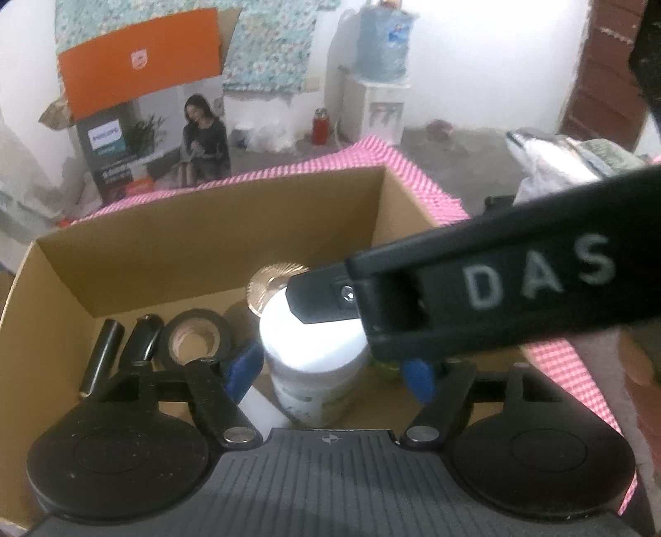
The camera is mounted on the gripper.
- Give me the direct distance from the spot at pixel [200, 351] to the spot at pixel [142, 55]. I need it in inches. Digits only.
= 29.2
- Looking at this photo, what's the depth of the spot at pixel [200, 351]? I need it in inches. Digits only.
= 8.7
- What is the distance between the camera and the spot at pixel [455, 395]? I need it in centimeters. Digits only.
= 7.7
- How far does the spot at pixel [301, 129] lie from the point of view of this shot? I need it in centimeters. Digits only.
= 147.1
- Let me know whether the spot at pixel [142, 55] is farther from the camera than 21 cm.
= yep
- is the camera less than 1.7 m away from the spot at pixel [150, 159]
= yep
